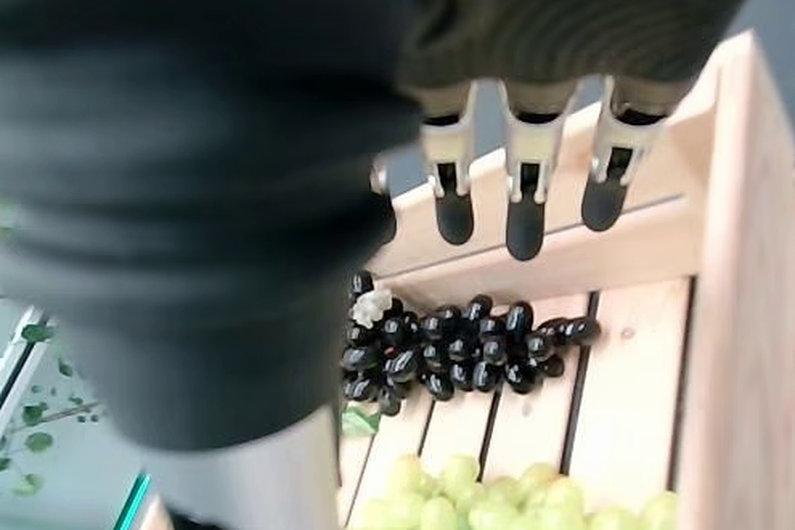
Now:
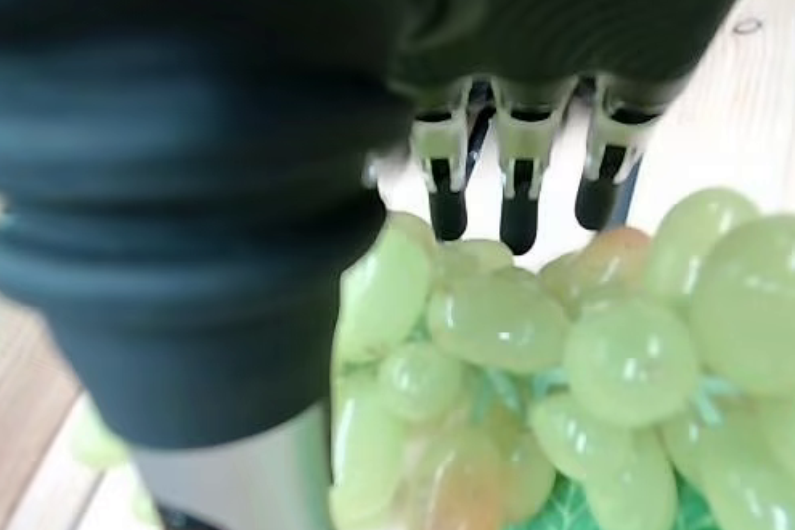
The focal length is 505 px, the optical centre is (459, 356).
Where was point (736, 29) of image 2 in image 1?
[623, 334]
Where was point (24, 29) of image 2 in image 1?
on the gripper
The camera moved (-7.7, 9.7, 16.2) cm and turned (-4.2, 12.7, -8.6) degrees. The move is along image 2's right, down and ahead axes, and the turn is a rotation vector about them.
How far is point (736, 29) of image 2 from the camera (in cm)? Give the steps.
Same point in image 1: (623, 334)
Lens distortion: small
Corrected for the turn = (623, 334) rotated by (4.2, -12.7, 8.6) degrees = (511, 314)
Parallax in y = 314 - 29 = 285 px
Pixels from centre = 314 - 356 = -42 px
Depth = (focal length · move down - pixels from centre · move ahead) / parallax = (505 · 9.7 - (-42) · 16.2) / 285 = (4898.5 - (-680.4)) / 285 = 5578.9 / 285 = 19.6 cm
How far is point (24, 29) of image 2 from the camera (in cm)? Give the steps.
Same point in image 1: it moves with the camera, so can't triangulate
Estimated depth ≈ 3.6 cm
